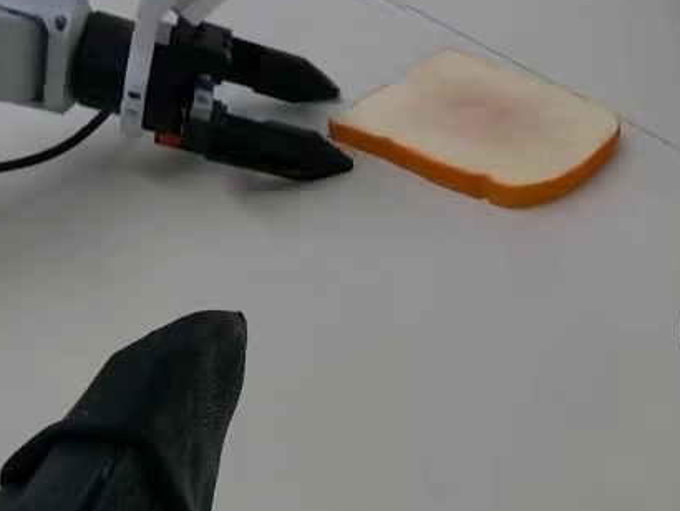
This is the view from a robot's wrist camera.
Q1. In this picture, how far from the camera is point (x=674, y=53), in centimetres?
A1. 41.8 centimetres

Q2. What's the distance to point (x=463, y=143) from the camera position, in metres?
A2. 0.352 metres

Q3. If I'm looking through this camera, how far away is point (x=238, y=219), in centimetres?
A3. 32.3 centimetres

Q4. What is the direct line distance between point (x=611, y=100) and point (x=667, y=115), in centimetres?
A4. 3.4 centimetres

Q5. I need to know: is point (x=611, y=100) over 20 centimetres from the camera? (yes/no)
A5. Yes

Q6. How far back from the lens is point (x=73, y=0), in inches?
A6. 13.0 inches

